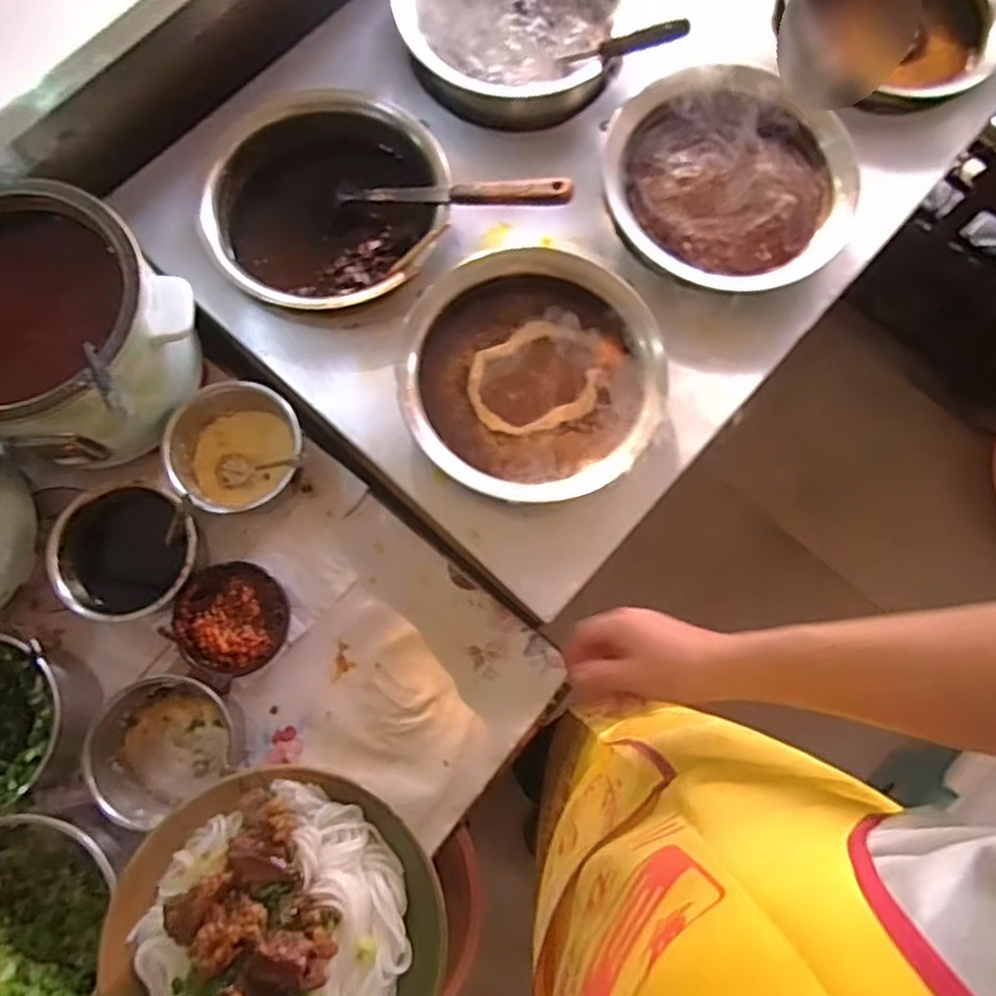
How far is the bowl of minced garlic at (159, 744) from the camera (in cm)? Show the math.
Edges: (89, 793), (222, 698)
Actual size ≈ 15.7 cm
Size in pixels = √((222 − 89)² + (793 − 698)²) = 163 px
Focal length ≈ 710 px
Distance from the camera = focal length × actual size ÷ size in pixels = 710 × 15.7 ÷ 163 = 68.4 cm
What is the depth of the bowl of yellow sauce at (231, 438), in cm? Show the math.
Edges: (160, 448), (303, 448)
Actual size ≈ 15.0 cm
Size in pixels = 303 − 160 = 143 px
Distance from the camera = focal length × actual size ÷ size in pixels = 710 × 15.0 ÷ 143 = 74.5 cm
